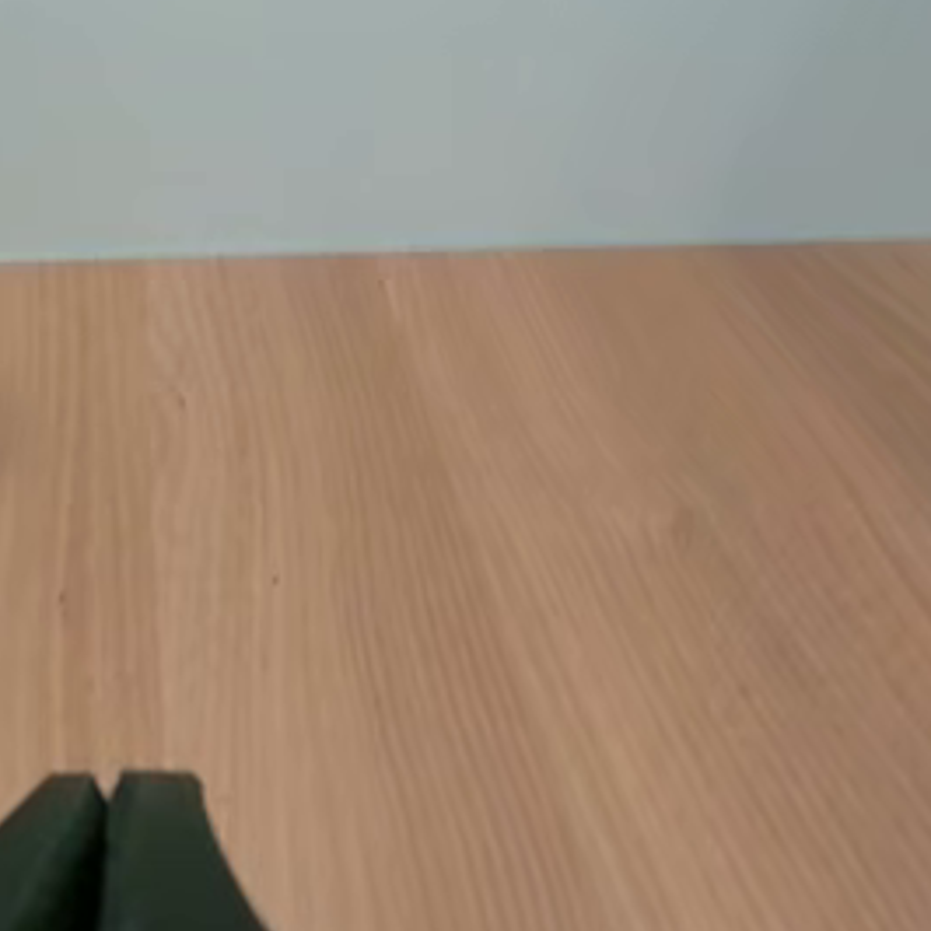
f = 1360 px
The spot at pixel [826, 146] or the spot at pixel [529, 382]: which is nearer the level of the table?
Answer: the spot at pixel [529, 382]
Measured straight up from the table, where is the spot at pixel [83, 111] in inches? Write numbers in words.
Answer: two inches
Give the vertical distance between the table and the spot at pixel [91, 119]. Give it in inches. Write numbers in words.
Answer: two inches
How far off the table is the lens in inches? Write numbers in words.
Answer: nine inches
